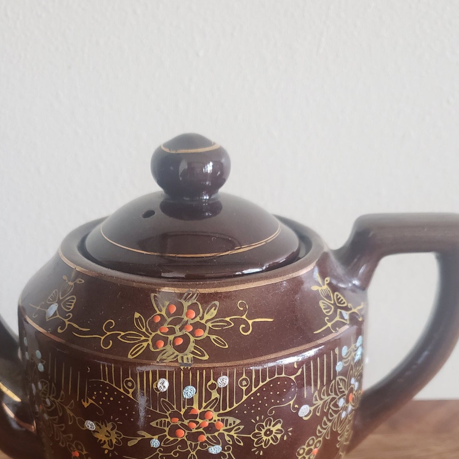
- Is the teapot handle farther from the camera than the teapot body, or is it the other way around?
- the teapot handle
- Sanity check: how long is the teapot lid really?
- 7.8 centimeters
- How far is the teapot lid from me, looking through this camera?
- 34.1 centimeters
